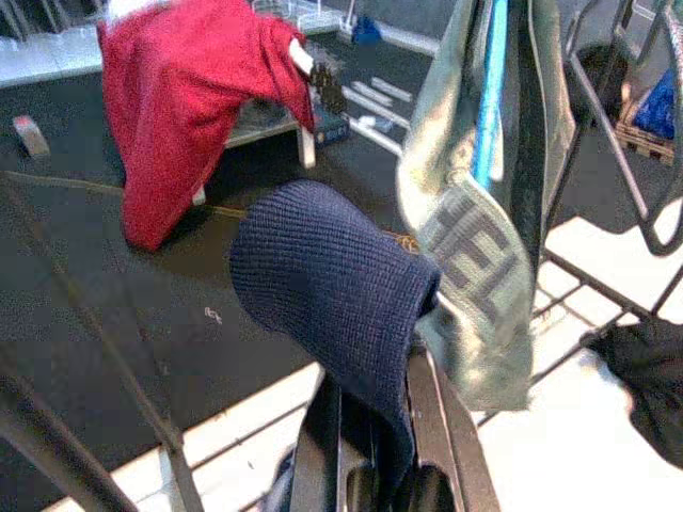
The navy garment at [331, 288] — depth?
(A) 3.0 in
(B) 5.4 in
A
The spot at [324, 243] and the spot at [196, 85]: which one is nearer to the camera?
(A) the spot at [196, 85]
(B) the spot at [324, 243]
B
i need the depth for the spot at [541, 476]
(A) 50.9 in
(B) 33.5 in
B
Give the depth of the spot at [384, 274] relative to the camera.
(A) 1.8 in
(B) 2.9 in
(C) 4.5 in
B
